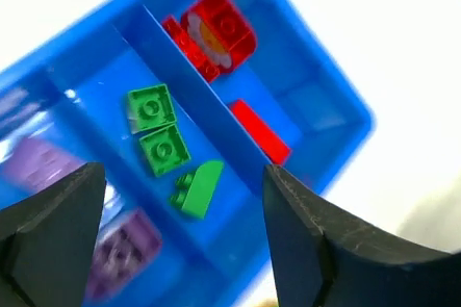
To reach the purple lego seen at (35, 164), the green lego seen at (196, 185) would have to move horizontally in the image, toward the left.
Vertical direction of the purple lego seen at (35, 164) from the small green studded plastic brick seen at (149, 104) in the frame: down
The answer for where the green lego seen at (196, 185) is vertically in the image relative to the small green studded plastic brick seen at (149, 104) is down.
